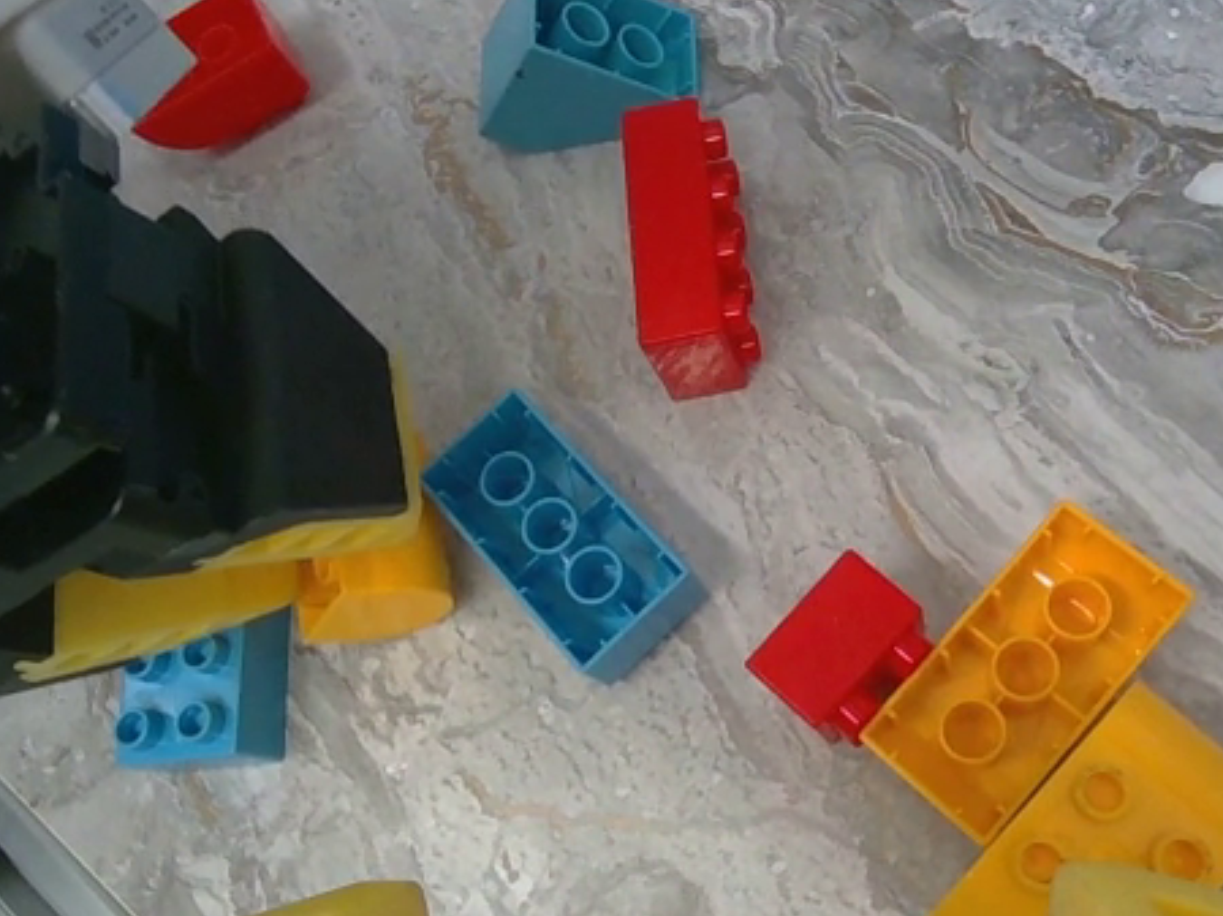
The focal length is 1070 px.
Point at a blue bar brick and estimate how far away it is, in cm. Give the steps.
Location: (599, 580)
Endpoints: (462, 436), (655, 642)
Size in the image = √((655 - 462)² + (642 - 436)²) = 282 px
True size ≈ 6.6 cm
Depth = focal length · true size / size in the image = 1070 · 6.6 / 282 = 25.0 cm
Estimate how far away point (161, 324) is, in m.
0.154
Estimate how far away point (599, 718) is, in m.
0.243
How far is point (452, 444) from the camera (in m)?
0.272
